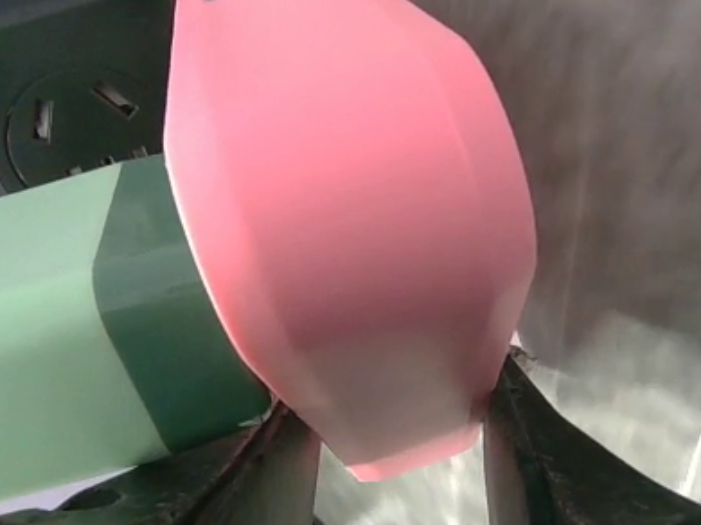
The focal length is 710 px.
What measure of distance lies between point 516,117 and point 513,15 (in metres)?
0.02

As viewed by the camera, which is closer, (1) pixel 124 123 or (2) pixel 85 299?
(2) pixel 85 299

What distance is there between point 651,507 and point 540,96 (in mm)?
95

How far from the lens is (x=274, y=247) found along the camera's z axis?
0.09 metres

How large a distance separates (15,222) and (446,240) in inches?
2.90

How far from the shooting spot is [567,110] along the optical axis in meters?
0.14

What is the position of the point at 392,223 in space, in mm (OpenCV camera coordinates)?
(5, -5, 89)

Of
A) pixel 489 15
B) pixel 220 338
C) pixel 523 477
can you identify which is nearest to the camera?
pixel 523 477

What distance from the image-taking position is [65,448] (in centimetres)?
10.6

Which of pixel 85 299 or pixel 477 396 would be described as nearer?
pixel 85 299

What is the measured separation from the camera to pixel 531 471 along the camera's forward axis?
0.266 ft

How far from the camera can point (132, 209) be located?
115 mm

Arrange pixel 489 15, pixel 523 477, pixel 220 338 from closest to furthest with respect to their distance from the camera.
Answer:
1. pixel 523 477
2. pixel 220 338
3. pixel 489 15

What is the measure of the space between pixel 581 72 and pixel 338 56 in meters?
0.06

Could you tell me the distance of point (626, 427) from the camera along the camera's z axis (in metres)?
0.16

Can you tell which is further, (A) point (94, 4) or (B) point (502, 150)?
(A) point (94, 4)

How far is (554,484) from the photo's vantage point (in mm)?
76

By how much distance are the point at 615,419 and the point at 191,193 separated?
0.12 m

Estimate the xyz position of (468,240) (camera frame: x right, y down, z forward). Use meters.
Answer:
(0.015, -0.003, 0.090)

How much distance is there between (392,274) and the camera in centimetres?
9.0

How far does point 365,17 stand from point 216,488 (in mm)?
68

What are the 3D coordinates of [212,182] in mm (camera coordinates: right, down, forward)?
(-16, -10, 88)

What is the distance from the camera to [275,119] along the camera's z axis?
0.09 m
